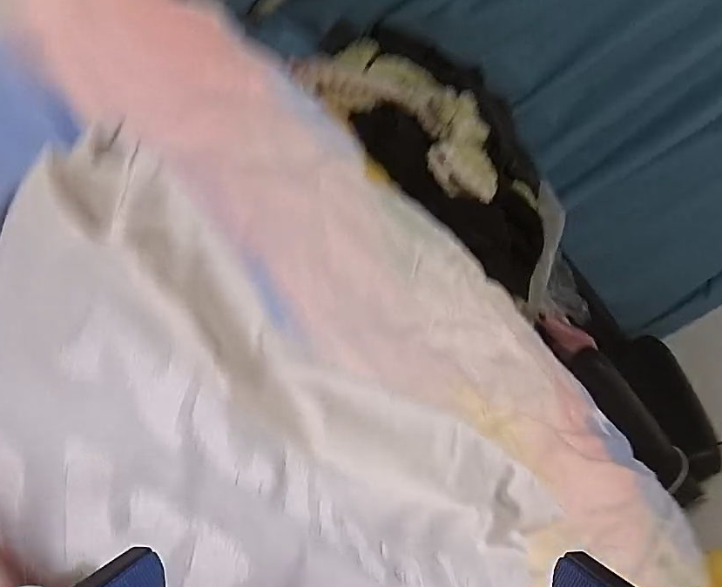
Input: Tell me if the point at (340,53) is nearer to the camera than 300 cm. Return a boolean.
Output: True
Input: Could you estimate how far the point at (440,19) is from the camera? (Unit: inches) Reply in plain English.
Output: The point at (440,19) sits 62.1 in from the camera.
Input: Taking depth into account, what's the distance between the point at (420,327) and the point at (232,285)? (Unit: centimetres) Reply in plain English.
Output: The straight-line distance between the point at (420,327) and the point at (232,285) is 31.5 cm.
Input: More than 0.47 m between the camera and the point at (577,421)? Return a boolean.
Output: True
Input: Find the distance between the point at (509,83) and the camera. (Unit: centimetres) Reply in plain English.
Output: The point at (509,83) sits 166.6 cm from the camera.
